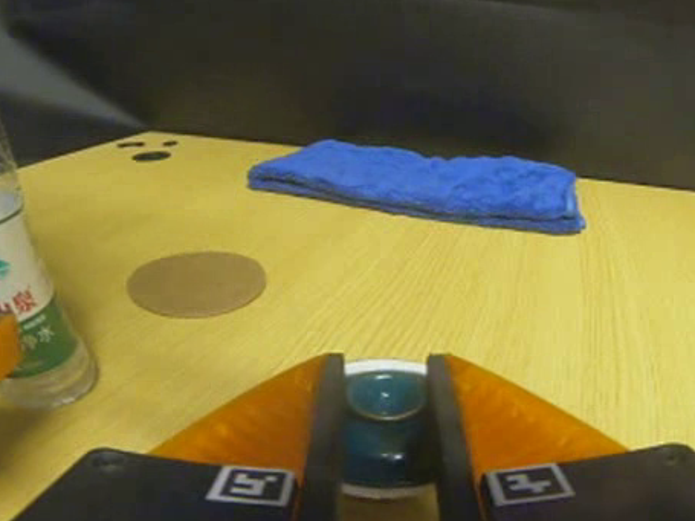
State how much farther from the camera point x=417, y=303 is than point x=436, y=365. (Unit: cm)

around 17.5 centimetres

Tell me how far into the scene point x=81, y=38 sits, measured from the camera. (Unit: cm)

around 68.2 centimetres

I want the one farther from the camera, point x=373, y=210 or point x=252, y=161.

point x=252, y=161

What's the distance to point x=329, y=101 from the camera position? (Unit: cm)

around 61.3 centimetres

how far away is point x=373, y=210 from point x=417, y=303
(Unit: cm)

around 18.6 centimetres

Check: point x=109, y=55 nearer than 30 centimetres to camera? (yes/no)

no

